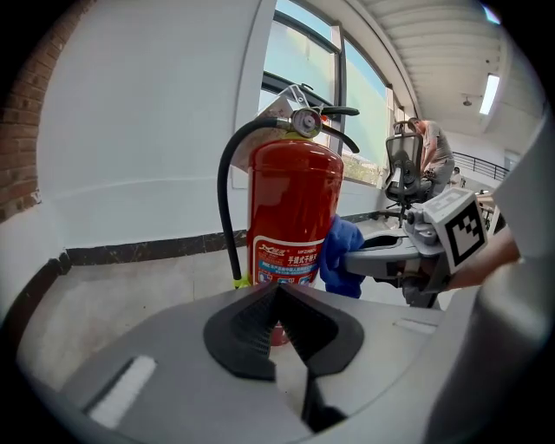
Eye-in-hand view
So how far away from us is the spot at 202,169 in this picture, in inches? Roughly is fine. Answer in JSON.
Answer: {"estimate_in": 18}
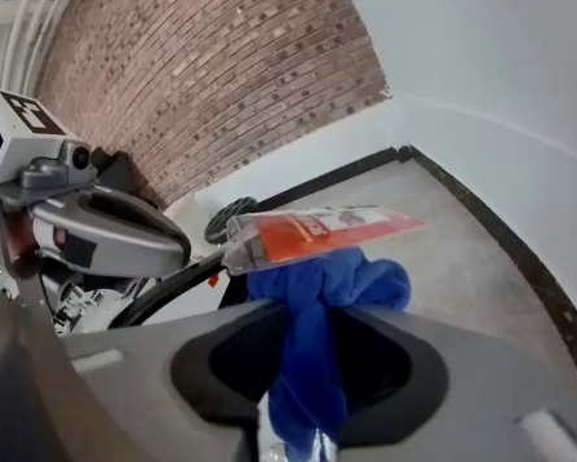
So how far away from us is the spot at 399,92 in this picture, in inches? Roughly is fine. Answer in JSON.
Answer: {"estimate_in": 28}
